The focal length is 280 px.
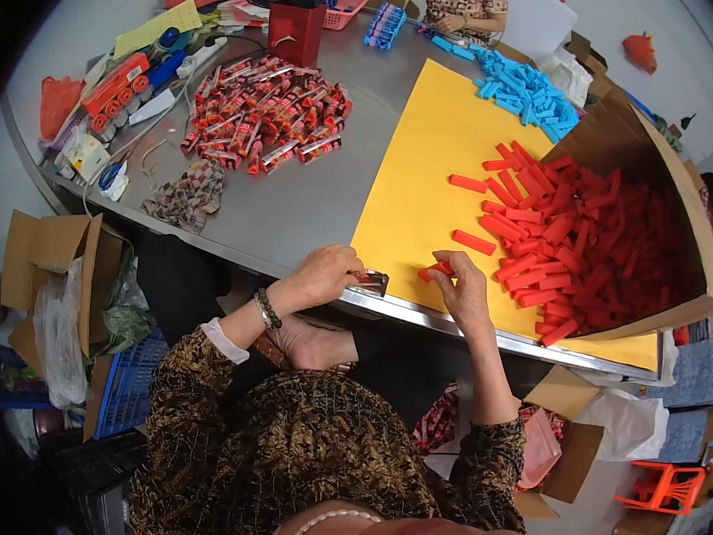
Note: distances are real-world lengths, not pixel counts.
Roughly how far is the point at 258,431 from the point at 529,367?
138.2 centimetres

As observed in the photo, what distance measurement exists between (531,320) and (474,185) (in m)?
0.30

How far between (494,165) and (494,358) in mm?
444

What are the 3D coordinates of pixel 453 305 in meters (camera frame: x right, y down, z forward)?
(0.129, 0.050, 0.348)

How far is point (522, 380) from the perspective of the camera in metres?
1.06

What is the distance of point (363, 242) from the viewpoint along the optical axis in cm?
46.0

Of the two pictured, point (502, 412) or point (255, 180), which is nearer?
point (502, 412)

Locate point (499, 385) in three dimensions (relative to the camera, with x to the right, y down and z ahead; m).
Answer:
(0.194, 0.163, 0.317)

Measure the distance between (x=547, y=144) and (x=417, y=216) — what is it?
0.60 metres

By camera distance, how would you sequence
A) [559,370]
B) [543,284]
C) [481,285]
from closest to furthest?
[481,285] < [543,284] < [559,370]

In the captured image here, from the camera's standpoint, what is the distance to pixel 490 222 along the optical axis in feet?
1.58

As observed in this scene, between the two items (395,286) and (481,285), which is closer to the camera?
(481,285)

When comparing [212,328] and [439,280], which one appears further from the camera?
[439,280]

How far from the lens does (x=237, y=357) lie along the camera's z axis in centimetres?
30.9

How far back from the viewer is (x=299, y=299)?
1.089ft

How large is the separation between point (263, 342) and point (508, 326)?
49.6 centimetres

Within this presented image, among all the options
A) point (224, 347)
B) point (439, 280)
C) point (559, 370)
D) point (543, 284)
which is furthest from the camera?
point (559, 370)

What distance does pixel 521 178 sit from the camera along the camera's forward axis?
0.55 meters

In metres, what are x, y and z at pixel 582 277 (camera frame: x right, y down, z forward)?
(0.478, 0.020, 0.442)

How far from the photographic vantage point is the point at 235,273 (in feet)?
2.10

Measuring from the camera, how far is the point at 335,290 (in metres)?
0.35

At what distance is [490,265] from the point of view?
475 millimetres

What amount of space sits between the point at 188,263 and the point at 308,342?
265 millimetres
